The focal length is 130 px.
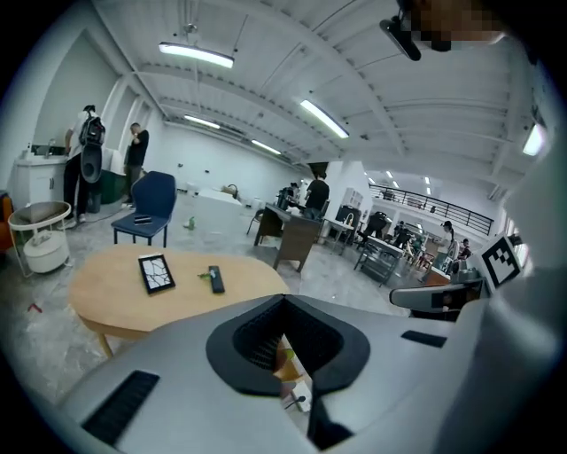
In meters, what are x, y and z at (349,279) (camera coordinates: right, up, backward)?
(1.132, -0.866, -2.033)

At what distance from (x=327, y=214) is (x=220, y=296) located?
3.561m

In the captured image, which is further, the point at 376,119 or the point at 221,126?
the point at 221,126

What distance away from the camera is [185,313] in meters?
0.343

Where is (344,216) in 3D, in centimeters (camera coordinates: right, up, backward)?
(167.6, 31.5, -342.0)

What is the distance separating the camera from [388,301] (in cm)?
163.2

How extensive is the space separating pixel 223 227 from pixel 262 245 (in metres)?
0.763

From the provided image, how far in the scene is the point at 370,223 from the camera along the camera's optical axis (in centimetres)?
308.9

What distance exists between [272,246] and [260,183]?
3.842 meters

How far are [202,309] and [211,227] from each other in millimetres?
2009

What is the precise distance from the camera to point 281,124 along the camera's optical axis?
10.622 feet

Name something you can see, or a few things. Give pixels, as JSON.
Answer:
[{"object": "blue chair", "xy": [146, 202]}]

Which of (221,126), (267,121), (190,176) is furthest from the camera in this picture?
(190,176)

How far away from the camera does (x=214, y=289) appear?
482mm

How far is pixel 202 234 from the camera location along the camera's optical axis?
77.63 inches

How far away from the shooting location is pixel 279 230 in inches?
87.21

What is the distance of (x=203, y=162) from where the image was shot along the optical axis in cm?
443.3

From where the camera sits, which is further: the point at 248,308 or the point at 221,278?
the point at 221,278
